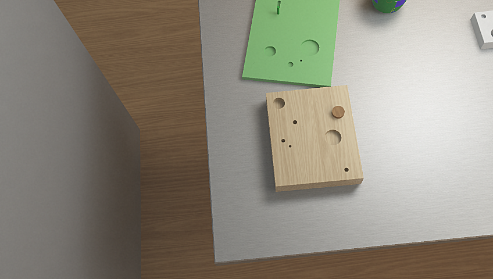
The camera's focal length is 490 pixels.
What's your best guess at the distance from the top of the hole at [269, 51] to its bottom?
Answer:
0.6 centimeters
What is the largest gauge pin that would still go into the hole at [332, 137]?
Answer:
2.9 centimeters
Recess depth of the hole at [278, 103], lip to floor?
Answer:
1.0 centimeters
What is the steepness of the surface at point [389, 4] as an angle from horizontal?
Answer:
84°
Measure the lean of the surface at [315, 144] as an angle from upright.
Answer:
90°
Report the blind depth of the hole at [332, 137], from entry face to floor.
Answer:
0.7 centimeters
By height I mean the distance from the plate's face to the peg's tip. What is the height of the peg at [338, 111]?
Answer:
0.6 centimeters
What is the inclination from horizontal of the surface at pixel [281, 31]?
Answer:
0°
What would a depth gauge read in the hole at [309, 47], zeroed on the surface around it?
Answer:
0.5 centimeters
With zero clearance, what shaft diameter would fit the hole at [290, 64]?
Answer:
1.1 centimeters
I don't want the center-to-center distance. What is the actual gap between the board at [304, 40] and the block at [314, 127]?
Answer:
1.2 centimeters
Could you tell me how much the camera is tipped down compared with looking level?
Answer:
68°
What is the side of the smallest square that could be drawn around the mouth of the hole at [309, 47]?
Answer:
3.7 centimeters
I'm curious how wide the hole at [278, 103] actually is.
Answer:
2.2 centimeters
